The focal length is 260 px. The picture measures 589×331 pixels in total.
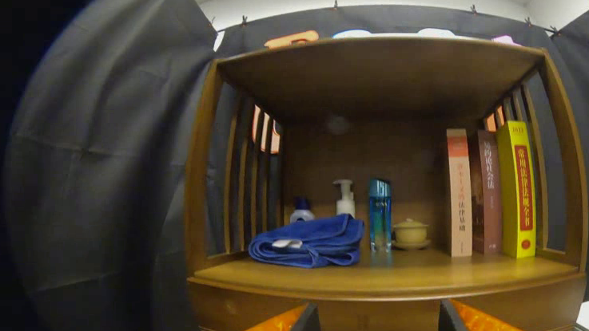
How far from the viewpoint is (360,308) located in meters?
0.25

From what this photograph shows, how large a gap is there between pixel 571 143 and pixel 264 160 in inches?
24.79

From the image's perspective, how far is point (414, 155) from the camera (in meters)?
0.63

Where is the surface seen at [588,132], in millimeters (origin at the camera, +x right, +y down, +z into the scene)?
(1357, -290, 646)

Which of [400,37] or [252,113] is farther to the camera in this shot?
[252,113]

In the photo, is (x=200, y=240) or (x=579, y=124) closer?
(x=200, y=240)

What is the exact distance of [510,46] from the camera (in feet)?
0.92

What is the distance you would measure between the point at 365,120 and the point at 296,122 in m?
0.20

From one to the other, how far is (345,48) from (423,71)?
0.16 m

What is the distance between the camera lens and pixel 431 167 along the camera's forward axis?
0.61m

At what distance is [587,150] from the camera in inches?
24.81

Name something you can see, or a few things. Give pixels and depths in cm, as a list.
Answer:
- countertop (401, 274): 31.2 cm
- smaller bottle (301, 210): 66.0 cm
- shut drawer (378, 329): 23.4 cm
- cabinet (201, 305): 32.1 cm
- shelf roof (378, 61): 42.3 cm

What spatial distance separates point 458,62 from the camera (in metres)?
0.37

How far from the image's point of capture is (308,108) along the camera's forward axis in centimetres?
65.2

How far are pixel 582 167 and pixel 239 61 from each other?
590 mm

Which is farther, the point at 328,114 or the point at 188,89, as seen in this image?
the point at 188,89

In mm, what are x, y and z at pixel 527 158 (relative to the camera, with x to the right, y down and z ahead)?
(403, -34, 329)

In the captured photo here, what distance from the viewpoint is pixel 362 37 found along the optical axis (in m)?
0.37
